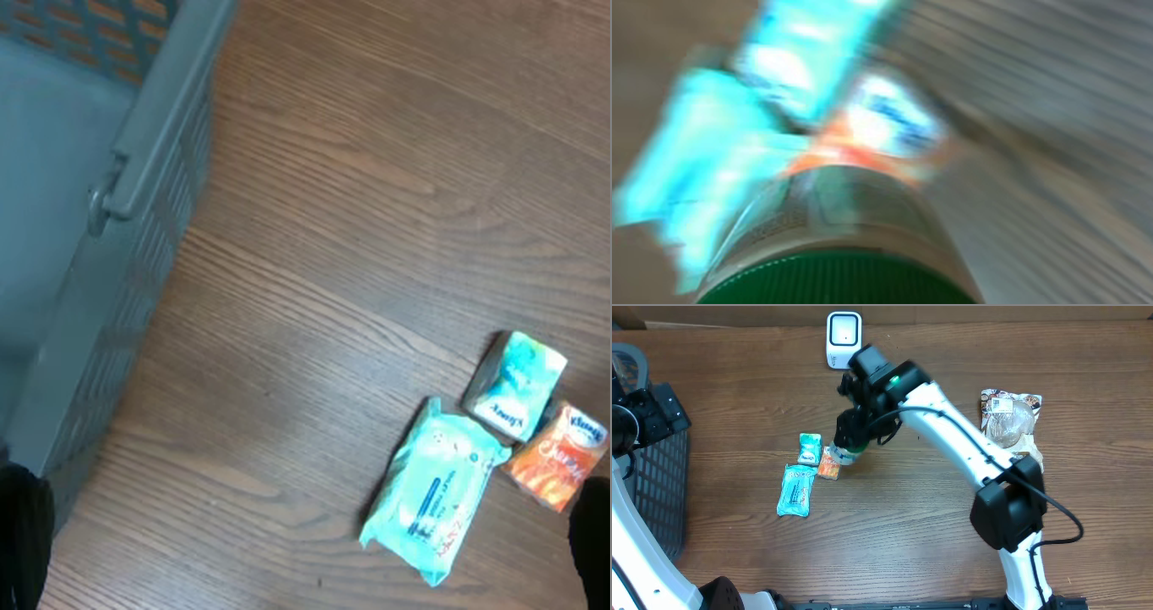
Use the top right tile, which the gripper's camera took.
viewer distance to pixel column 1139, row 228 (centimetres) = 19
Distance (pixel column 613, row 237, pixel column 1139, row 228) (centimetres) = 32
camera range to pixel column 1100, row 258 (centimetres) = 20
